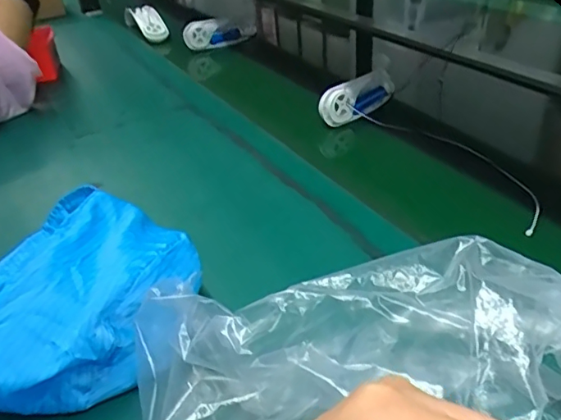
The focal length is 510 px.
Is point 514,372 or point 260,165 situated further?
point 260,165

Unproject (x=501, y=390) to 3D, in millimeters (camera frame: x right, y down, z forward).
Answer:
(101, 83, 234)

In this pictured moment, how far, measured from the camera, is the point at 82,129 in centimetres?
72.0

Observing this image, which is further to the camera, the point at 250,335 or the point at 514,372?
the point at 250,335

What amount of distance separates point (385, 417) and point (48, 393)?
26.6 centimetres

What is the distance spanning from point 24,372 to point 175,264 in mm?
118

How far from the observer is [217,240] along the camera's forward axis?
2.668ft

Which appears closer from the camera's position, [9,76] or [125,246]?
[125,246]

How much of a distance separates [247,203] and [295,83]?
0.560 metres

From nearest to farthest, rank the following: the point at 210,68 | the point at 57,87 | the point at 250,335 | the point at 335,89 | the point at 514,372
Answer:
the point at 514,372 < the point at 250,335 < the point at 335,89 < the point at 57,87 < the point at 210,68

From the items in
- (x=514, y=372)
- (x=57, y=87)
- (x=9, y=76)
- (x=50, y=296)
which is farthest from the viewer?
(x=57, y=87)

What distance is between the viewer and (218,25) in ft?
3.345

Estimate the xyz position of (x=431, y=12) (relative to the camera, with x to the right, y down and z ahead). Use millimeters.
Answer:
(622, -815, 2112)

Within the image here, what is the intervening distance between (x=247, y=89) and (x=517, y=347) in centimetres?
103.1

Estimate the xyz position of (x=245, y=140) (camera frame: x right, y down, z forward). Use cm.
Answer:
(-4.8, -9.6, 71.1)

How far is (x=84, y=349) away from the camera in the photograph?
0.322m

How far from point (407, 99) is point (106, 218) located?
0.527 m

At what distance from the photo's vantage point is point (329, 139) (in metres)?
0.703

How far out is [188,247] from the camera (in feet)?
1.316

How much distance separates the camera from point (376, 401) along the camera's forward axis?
149mm

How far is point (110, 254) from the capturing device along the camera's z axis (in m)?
0.392

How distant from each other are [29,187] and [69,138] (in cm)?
11.2

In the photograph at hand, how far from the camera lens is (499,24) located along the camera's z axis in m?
2.206
